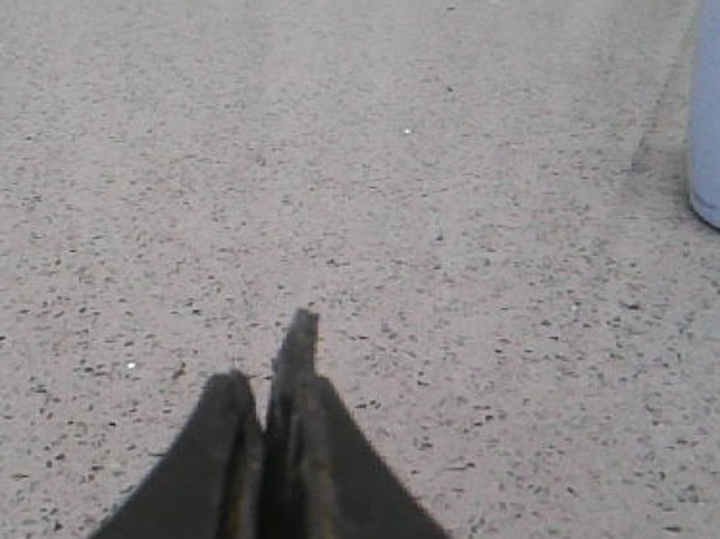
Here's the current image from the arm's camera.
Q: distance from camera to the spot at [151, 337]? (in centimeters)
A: about 25.8 centimeters
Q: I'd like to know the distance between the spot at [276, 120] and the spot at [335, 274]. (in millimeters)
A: about 133 millimeters
